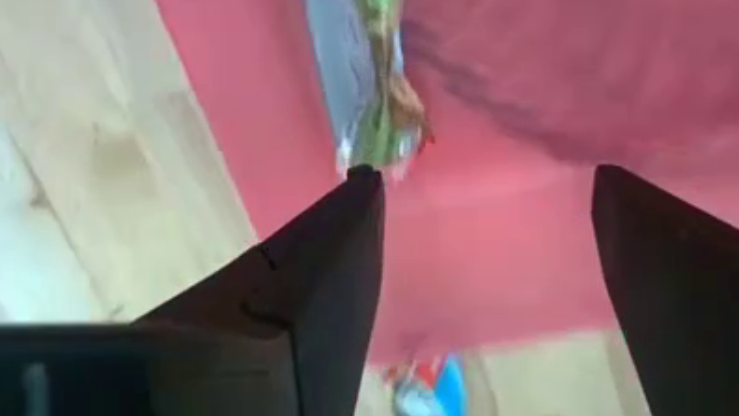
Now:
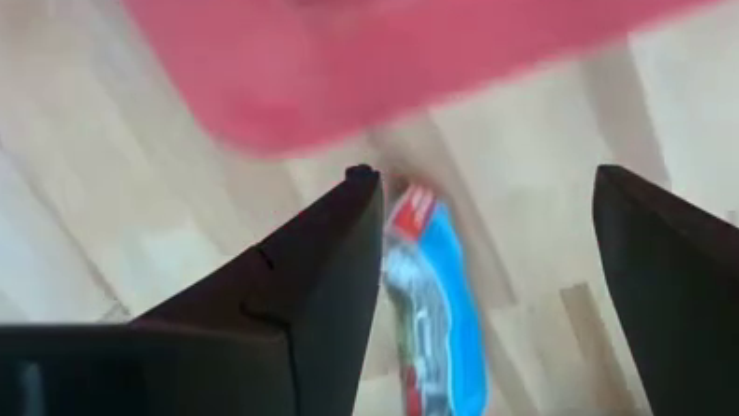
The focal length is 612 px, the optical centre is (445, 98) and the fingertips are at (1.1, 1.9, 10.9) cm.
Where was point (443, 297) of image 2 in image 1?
out of view
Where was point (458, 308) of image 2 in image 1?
out of view
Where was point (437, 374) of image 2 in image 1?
out of view
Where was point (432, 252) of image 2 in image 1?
[442, 397]
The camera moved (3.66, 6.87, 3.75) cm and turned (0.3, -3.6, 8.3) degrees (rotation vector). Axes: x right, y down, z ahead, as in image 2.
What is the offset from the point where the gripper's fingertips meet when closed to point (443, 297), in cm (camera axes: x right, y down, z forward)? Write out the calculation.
Match in image 1: out of view, so can't triangulate
Depth ≈ 21.4 cm
Right of the camera = (x − centre x) × depth / focal length = (443 − 445) × 21.4 / 612 = -0.1 cm
Down from the camera = (y − centre y) × depth / focal length = (297 − 98) × 21.4 / 612 = 7.0 cm
From the fingertips = (right, down, depth) − fingertips = (-0.1, 7.0, 21.4) − (1.1, 1.9, 10.9) = (-1.2, 5.1, 10.5) cm
Between the fingers? no
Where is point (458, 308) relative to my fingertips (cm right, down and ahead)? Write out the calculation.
Match in image 1: out of view, so can't triangulate
Depth ≈ 22.2 cm
Right of the camera = (x − centre x) × depth / focal length = (458 − 445) × 22.2 / 612 = 0.5 cm
Down from the camera = (y − centre y) × depth / focal length = (308 − 98) × 22.2 / 612 = 7.6 cm
From the fingertips = (right, down, depth) − fingertips = (0.5, 7.6, 22.2) − (1.1, 1.9, 10.9) = (-0.6, 5.7, 11.3) cm
Between the fingers? no
